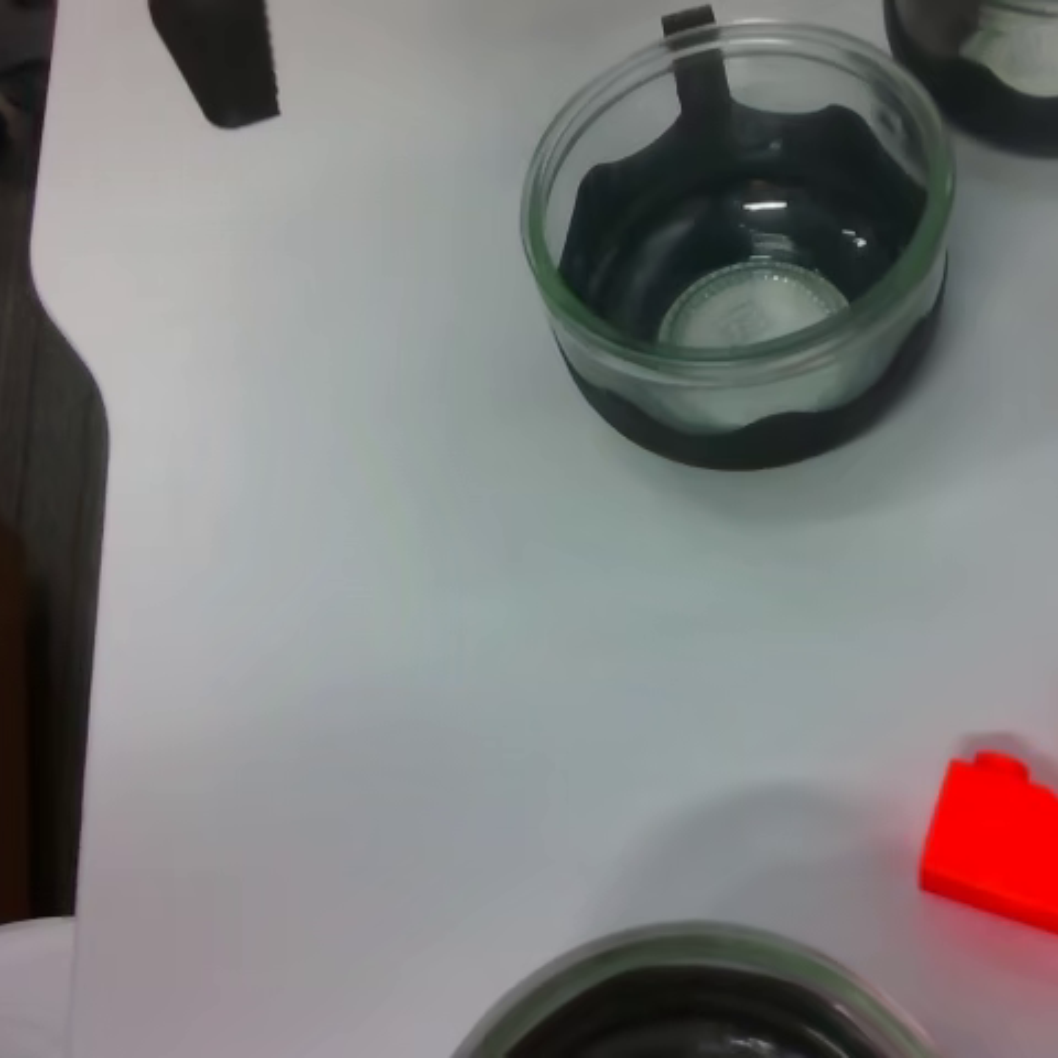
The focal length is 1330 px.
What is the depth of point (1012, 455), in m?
0.256
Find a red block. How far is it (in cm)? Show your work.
Position in the image: (1010, 854)
Opposite edges: (1015, 920), (1056, 796)
Apparent size = √((1056 − 1015)² + (920 − 796)²) = 131 px
Real size ≈ 2.1 cm
Distance from the camera = focal length × real size ÷ apparent size = 1330 × 2.1 ÷ 131 = 21.3 cm
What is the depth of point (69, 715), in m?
1.054
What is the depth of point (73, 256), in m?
0.326
